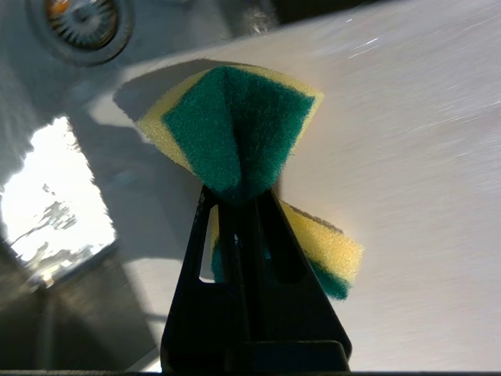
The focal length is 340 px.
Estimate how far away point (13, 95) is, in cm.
39.7
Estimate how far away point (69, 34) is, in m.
0.410
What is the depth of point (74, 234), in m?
0.439
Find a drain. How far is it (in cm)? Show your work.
Location: (83, 26)
Edge pixels: (37, 32), (130, 32)
Size in the image = 130 − 37 = 93 px
Real size ≈ 11.0 cm
Distance from the camera = focal length × real size ÷ size in the image = 340 × 11.0 ÷ 93 = 40.2 cm
